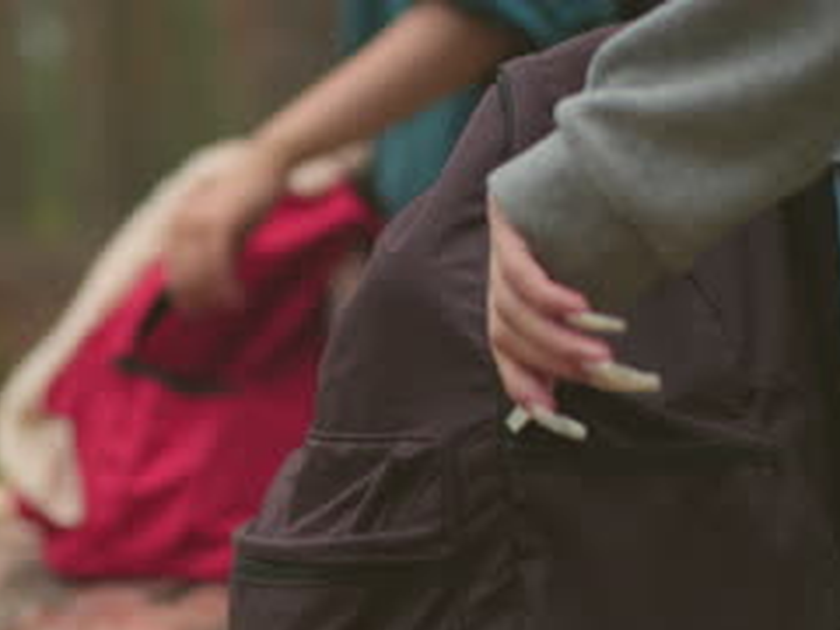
**Question:** I'm trying to figure out if the point at (509, 113) or the red backpack at (197, 404) is closer to the camera. Which?
**Answer:** the point at (509, 113)

**Question:** I'm trying to figure out if the point at (677, 463) or the point at (117, 586) is closer to the camera. Which?
**Answer:** the point at (677, 463)

**Question:** Find the real distance, not the image one, between the point at (547, 208) and the red backpack at (197, 404). [millimetres] No need to be exact.
**Answer:** 687mm

**Question:** Estimate how far from the lens the point at (547, 208) is. [millimetres] No need to be exact.
**Answer:** 874mm

